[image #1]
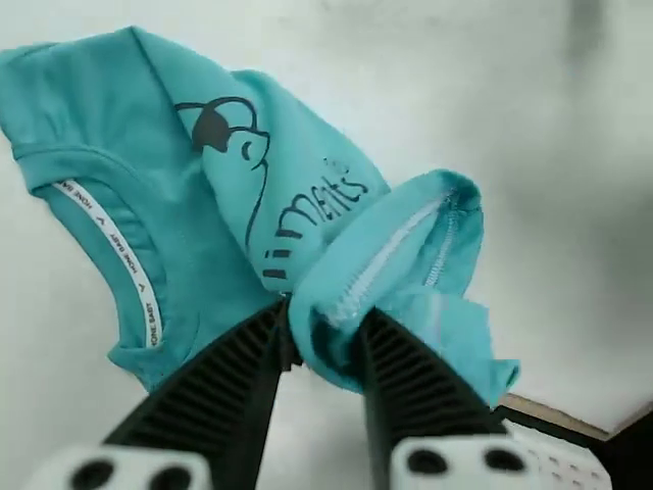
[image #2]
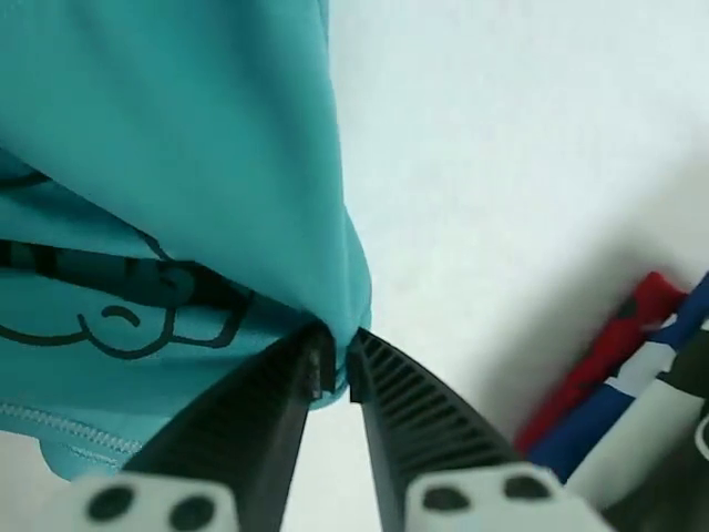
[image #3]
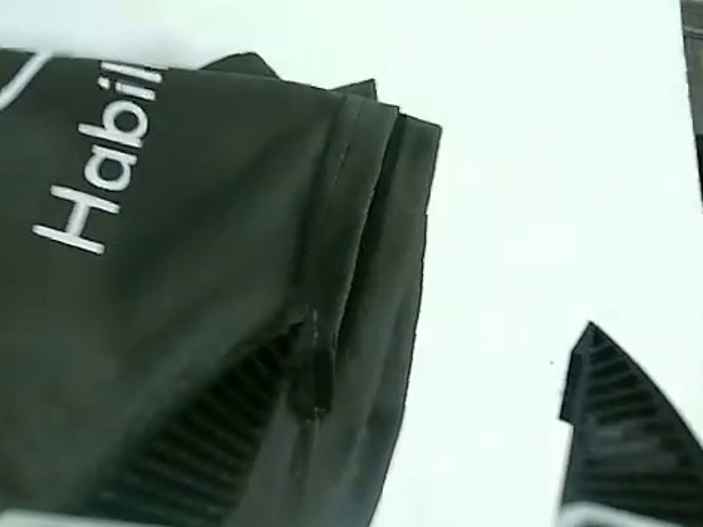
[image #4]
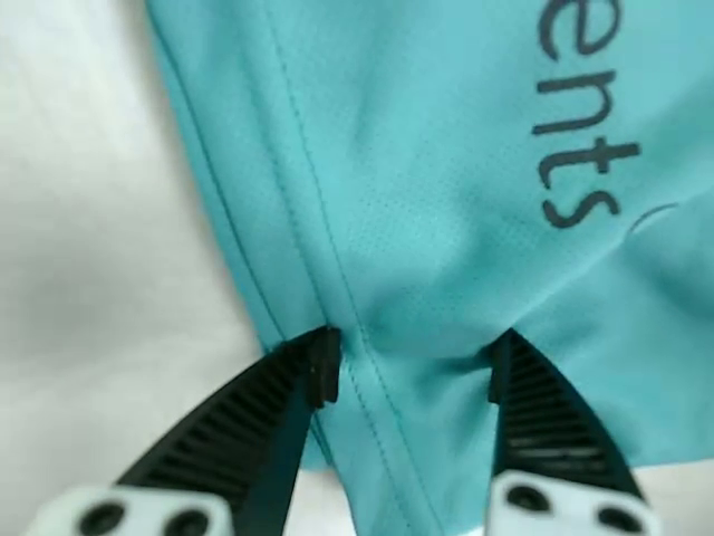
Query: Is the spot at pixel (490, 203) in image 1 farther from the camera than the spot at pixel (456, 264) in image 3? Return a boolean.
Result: false
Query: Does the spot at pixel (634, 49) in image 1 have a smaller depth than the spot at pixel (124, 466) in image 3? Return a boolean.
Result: false
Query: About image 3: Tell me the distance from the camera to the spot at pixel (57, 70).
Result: approximately 24.1 cm
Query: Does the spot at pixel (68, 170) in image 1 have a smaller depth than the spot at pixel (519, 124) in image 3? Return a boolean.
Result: true
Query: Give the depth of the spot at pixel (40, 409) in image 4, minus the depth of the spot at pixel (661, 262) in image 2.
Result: -4.9 cm
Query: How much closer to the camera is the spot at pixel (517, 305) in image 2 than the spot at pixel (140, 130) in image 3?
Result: 5.5 cm
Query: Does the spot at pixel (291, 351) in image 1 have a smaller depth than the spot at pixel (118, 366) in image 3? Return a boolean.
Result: true
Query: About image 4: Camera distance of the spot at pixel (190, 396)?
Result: approximately 13.6 cm
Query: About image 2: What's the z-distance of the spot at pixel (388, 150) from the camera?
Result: approximately 17.1 cm
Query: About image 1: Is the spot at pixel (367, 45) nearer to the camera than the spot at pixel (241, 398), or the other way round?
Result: the spot at pixel (241, 398)
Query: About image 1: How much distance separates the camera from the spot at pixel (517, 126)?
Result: approximately 24.4 cm
